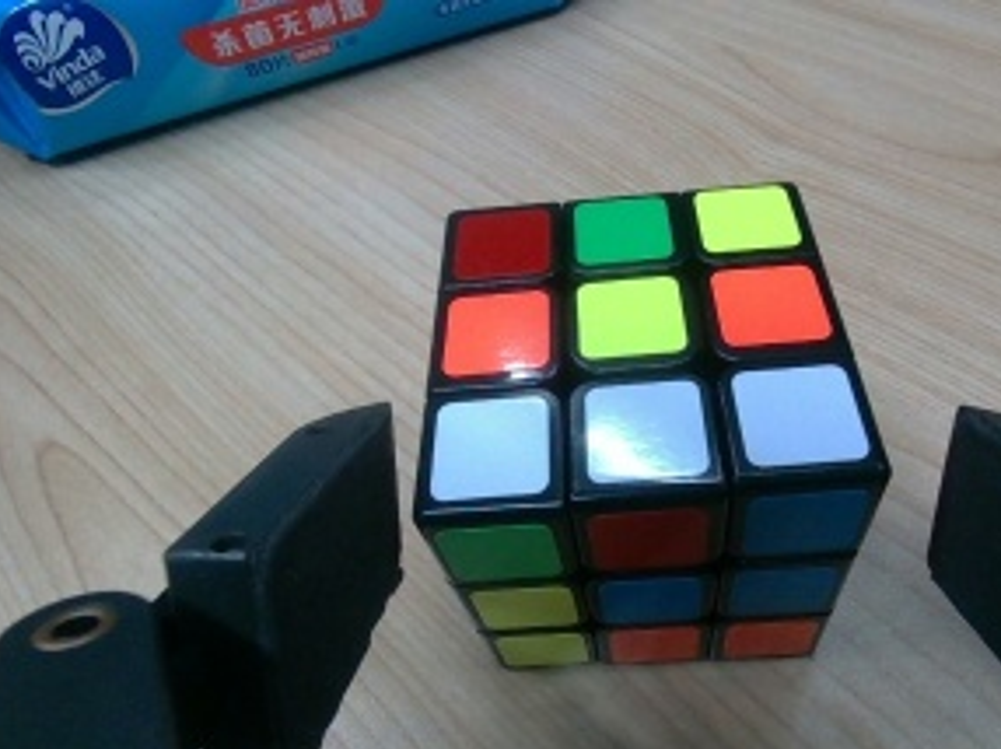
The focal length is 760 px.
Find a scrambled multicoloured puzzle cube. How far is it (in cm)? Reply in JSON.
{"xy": [656, 470], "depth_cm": 7.6}
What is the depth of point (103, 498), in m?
0.161
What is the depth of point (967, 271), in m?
0.181
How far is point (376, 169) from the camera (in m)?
0.224
